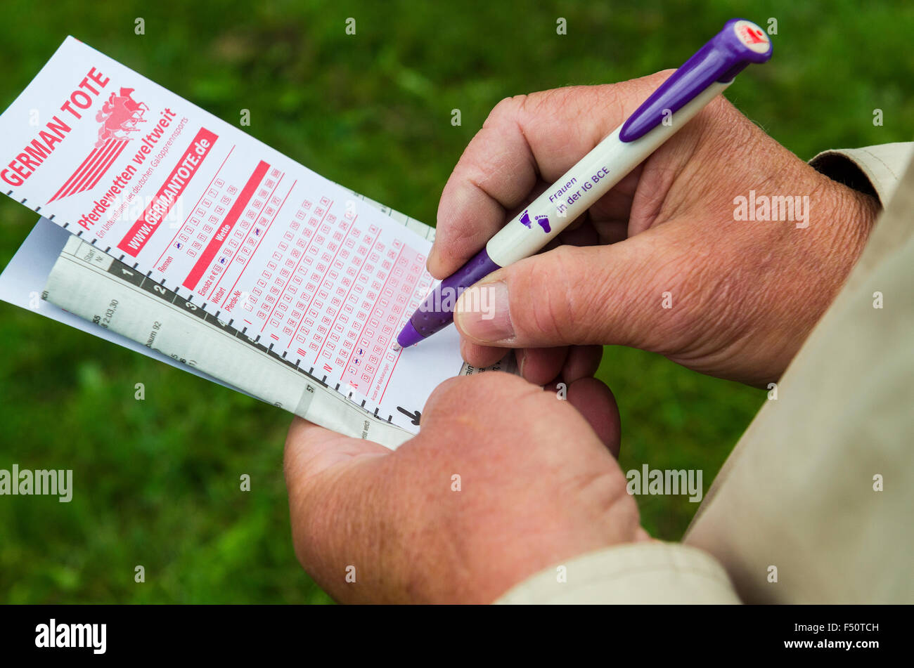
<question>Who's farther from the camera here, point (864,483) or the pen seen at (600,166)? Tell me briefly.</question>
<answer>I'd go with the pen seen at (600,166).</answer>
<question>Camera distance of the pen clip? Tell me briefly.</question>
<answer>About 256 millimeters from the camera.</answer>
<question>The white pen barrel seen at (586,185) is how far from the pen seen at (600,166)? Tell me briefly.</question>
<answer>They're about 7 millimeters apart.</answer>
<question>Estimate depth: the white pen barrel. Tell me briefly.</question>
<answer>About 280 millimeters.</answer>
